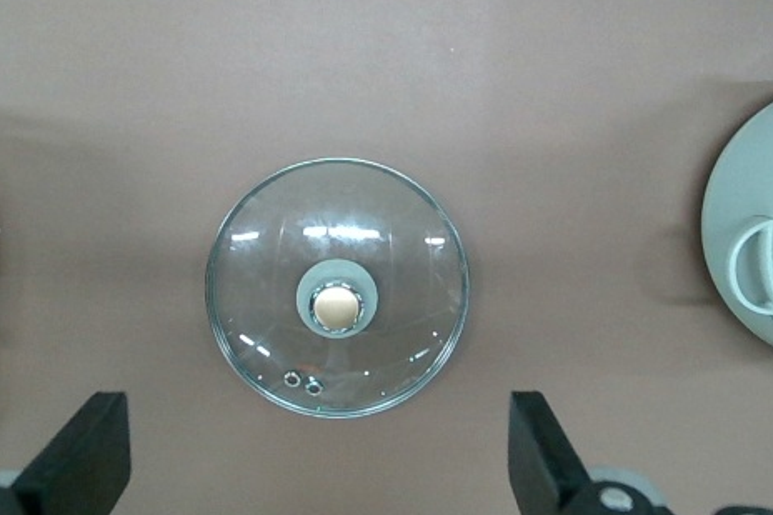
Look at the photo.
the lid located at (x=335, y=280) - width: 237 millimeters
the lid located at (x=335, y=280) distance from viewpoint: 546 millimeters
